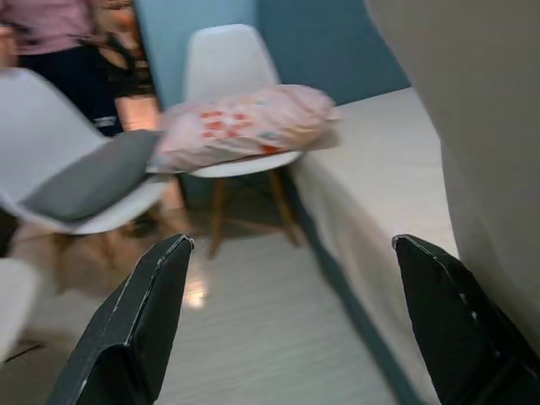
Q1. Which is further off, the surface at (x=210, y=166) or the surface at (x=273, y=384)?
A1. surface at (x=210, y=166)

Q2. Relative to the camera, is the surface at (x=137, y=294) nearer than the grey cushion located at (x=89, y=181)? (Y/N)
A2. Y

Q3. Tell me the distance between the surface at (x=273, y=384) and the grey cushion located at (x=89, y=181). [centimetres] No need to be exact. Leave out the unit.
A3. 78

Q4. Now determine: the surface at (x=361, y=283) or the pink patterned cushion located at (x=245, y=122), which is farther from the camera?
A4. pink patterned cushion located at (x=245, y=122)

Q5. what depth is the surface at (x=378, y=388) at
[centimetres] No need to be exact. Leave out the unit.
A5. 90

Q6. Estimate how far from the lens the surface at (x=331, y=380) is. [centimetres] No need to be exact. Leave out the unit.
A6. 93

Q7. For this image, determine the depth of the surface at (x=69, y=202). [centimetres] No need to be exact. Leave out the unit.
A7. 95

